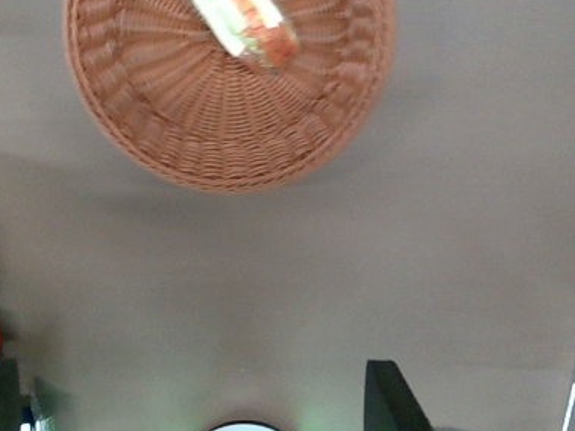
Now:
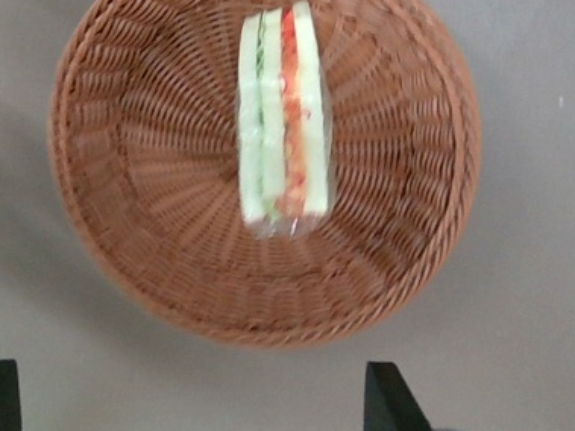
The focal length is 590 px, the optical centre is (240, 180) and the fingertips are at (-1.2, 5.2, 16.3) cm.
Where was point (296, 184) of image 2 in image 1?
[253, 14]
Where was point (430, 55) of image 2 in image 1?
out of view
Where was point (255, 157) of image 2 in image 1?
[218, 17]
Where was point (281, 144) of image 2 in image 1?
[230, 0]
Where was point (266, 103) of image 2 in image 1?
out of view
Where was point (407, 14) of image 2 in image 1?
out of view
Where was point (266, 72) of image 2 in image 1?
out of view
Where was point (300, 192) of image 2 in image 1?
[258, 16]
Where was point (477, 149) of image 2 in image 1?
out of view
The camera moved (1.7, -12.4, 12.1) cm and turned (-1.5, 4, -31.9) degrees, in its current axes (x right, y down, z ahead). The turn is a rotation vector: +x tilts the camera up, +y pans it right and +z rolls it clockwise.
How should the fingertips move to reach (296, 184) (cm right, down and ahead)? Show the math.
Match in image 1: (253, 14)
Lens distortion: small
Corrected for the turn = (253, 14) rotated by (1.5, -4, 31.9) degrees = (304, 20)
Shift in y = 20 - 184 = -164 px
Pixels from centre = 20 - 180 = -160 px
Depth = (focal length × move down - pixels from centre × move ahead) / shift = (590 × (-12.4) - (-160) × 12.1) / (-164) = (-7316 - (-1936)) / (-164) = -5380 / (-164) = 32.8 cm
Right of the camera = (x - centre x) × depth / focal length = (296 - 240) × 32.8 / 590 = 3.1 cm
Down from the camera = (y - centre y) × depth / focal length = (184 - 180) × 32.8 / 590 = 0.2 cm
Offset = (right, down, depth) - fingertips = (3.1, 0.2, 32.8) - (-1.2, 5.2, 16.3) = (4.3, -5.0, 16.5) cm
Between the fingers? no
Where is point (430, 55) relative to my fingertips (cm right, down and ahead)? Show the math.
Match in image 1: out of view, so can't triangulate
Estimated depth ≈ 35.8 cm
Right of the camera = (x - centre x) × depth / focal length = (430 - 240) × 35.8 / 590 = 11.5 cm
Down from the camera = (y - centre y) × depth / focal length = (55 - 180) × 35.8 / 590 = -7.6 cm
Offset = (right, down, depth) - fingertips = (11.5, -7.6, 35.8) - (-1.2, 5.2, 16.3) = (12.7, -12.8, 19.5) cm
Between the fingers? no
